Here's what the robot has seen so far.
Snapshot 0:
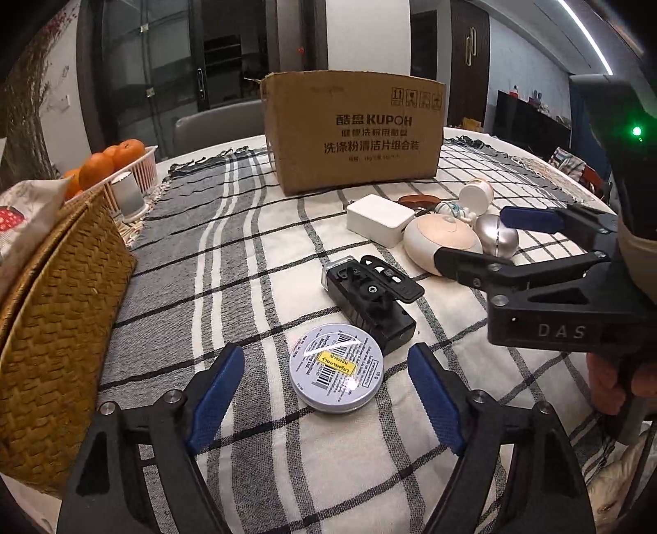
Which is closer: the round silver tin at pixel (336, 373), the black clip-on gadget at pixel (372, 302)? the round silver tin
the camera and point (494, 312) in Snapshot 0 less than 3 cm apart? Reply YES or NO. NO
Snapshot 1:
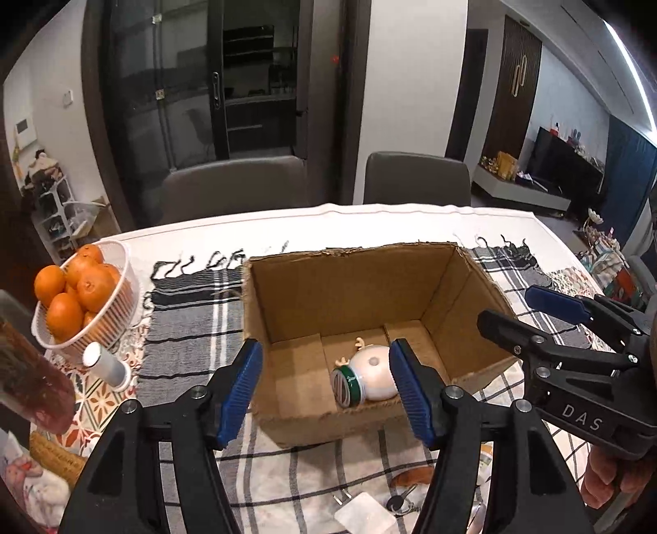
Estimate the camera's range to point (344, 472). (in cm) about 22 cm
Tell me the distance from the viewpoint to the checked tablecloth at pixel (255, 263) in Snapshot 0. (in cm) about 21 cm
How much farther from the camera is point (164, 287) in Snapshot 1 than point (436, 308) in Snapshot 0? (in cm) 22 cm
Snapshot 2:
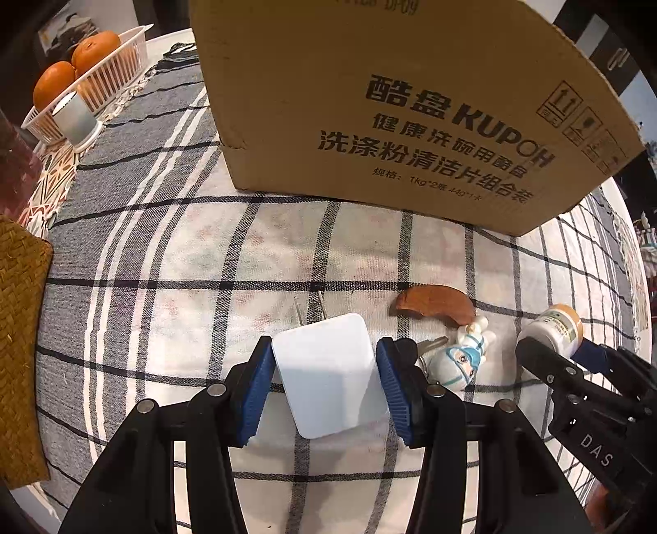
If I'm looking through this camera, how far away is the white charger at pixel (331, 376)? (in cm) about 11 cm
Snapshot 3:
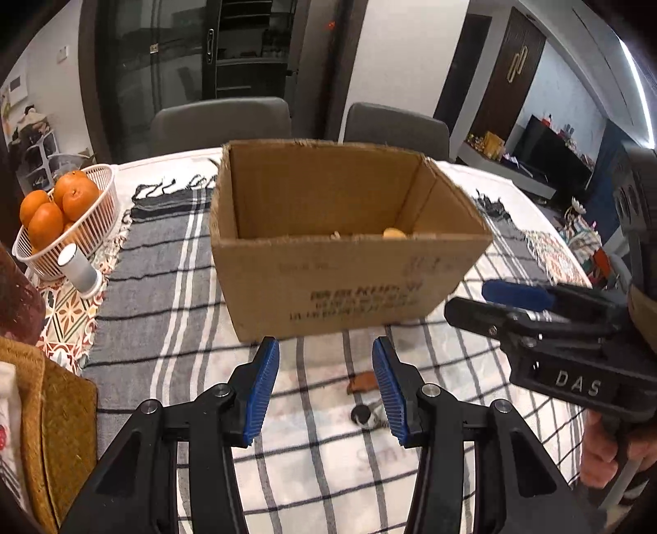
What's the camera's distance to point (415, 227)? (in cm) about 31 cm
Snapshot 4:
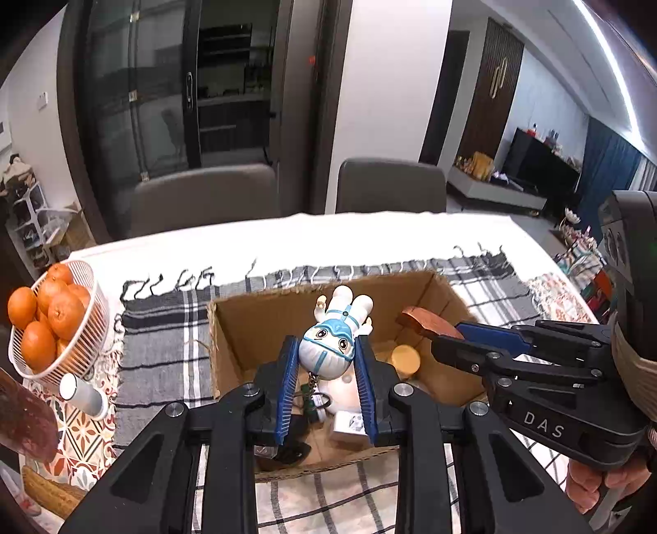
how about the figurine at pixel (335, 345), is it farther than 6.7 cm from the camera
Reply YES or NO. YES
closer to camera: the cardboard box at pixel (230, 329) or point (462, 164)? the cardboard box at pixel (230, 329)
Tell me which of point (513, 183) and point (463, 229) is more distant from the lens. point (513, 183)
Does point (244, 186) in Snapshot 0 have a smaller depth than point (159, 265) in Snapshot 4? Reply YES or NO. YES
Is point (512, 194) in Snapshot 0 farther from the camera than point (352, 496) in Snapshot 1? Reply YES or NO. YES
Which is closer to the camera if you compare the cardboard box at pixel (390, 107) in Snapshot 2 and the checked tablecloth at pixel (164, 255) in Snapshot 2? the cardboard box
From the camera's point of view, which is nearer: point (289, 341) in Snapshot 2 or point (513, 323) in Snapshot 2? point (289, 341) in Snapshot 2
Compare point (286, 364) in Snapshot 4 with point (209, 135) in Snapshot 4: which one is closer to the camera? point (286, 364) in Snapshot 4
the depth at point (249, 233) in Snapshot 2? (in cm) about 15 cm
